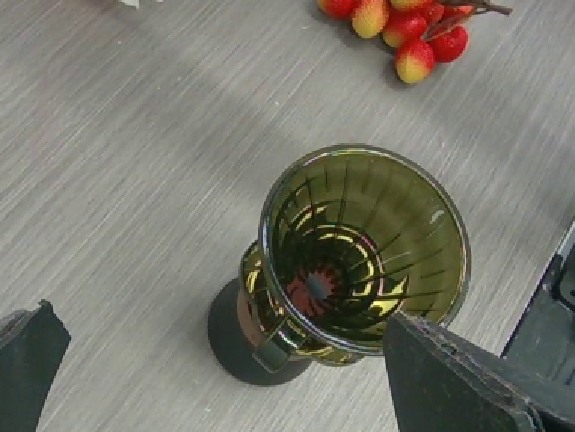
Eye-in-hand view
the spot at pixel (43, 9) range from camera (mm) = 523
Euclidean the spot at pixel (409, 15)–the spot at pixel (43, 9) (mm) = 338
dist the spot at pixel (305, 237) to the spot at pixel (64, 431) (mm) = 229
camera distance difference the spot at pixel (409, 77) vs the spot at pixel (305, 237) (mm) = 249
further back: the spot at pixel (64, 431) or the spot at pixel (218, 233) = spot at pixel (218, 233)
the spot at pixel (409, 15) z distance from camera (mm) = 582
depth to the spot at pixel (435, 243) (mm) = 309
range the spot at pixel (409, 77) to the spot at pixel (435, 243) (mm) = 310
